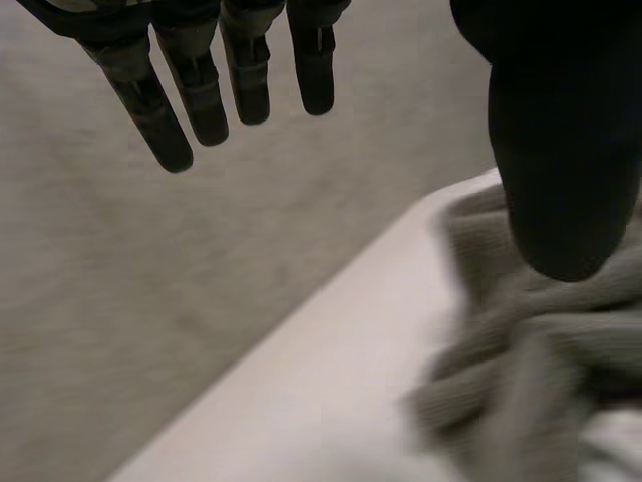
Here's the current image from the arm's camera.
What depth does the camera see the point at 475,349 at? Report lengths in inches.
13.5 in.
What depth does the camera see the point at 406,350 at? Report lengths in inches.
15.5 in.
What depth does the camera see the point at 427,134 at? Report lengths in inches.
39.5 in.
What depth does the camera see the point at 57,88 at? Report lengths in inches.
22.4 in.
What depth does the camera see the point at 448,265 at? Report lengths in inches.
20.2 in.
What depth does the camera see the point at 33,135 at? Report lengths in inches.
21.4 in.
